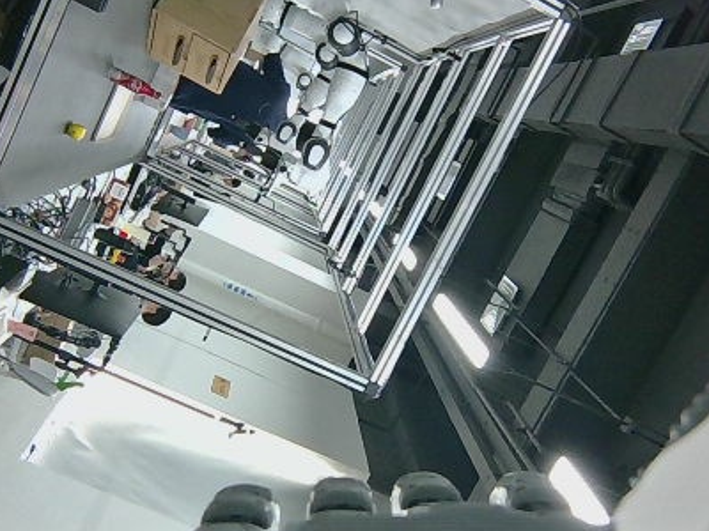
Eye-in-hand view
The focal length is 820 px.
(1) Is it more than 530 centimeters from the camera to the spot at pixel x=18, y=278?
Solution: no
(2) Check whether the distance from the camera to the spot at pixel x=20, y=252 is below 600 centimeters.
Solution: yes
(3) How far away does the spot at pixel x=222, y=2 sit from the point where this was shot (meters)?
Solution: about 3.065 meters
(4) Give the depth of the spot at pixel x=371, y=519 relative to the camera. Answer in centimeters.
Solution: about 16.5 centimeters
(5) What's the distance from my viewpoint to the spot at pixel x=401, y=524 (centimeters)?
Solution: about 15.8 centimeters
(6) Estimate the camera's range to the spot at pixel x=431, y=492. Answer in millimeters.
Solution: about 258 millimeters
